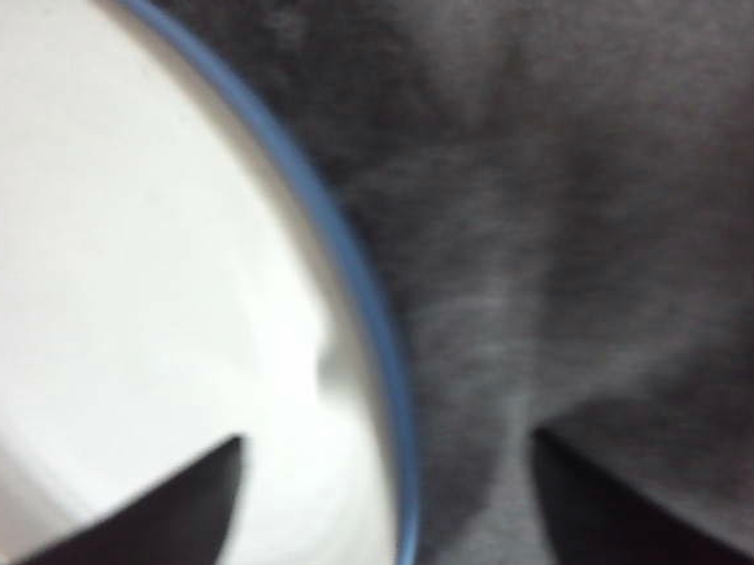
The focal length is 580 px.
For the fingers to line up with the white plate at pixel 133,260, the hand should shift 0.066 meters left.
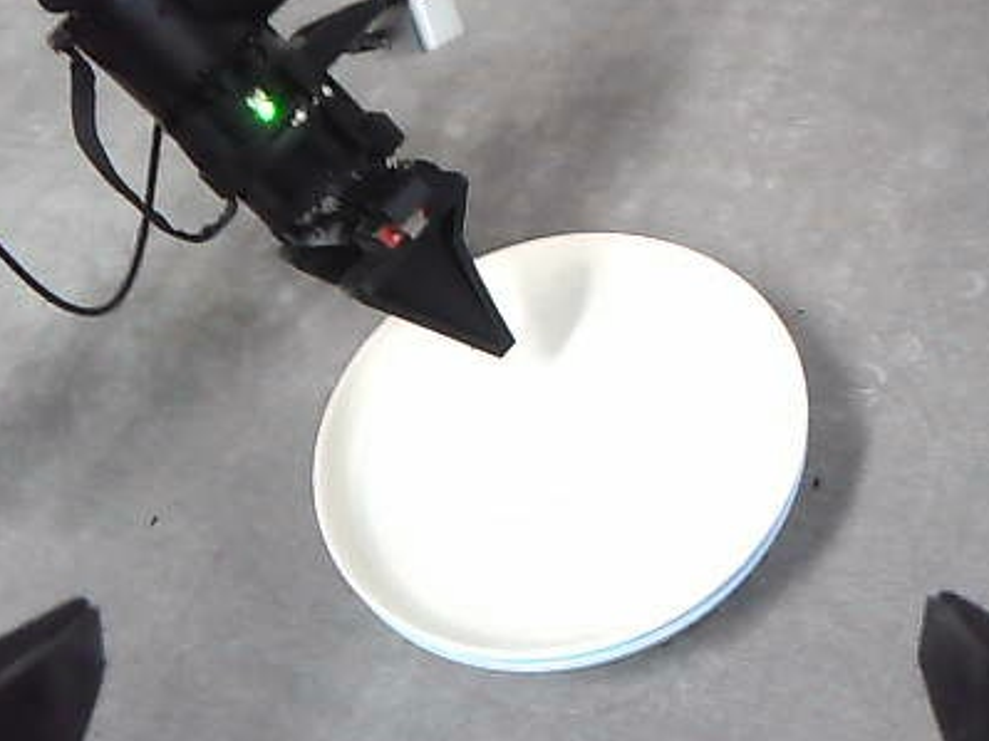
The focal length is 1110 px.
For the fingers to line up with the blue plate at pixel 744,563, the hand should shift 0.085 meters right.
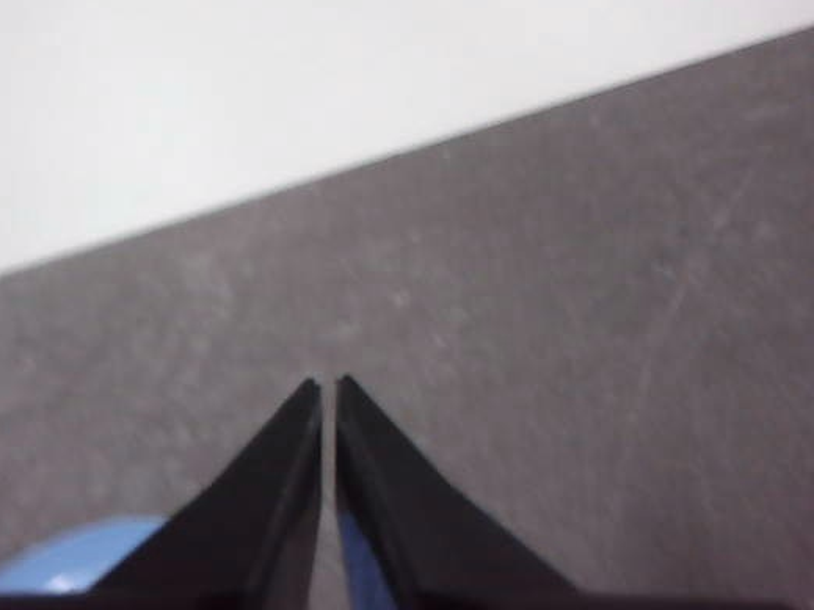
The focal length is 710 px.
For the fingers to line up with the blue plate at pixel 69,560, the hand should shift 0.131 meters left.
